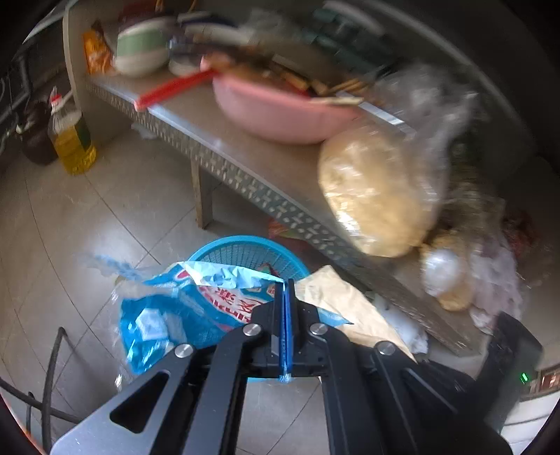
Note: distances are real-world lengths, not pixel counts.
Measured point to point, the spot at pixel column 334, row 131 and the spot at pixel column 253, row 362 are two hundred sixty-eight millimetres apart.
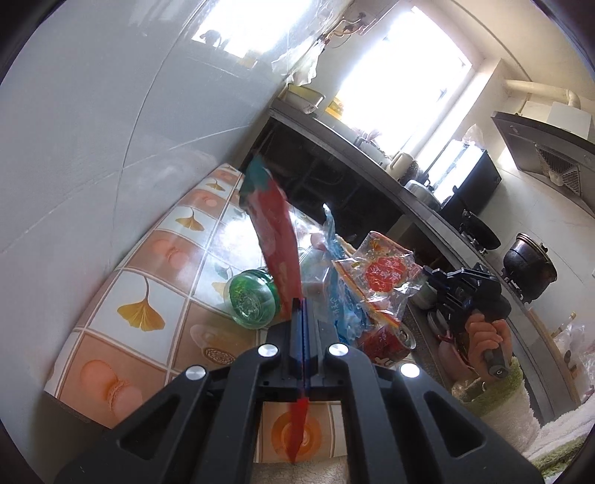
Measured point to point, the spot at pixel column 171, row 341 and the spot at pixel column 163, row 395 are one hundred seventy-six millimetres apart.
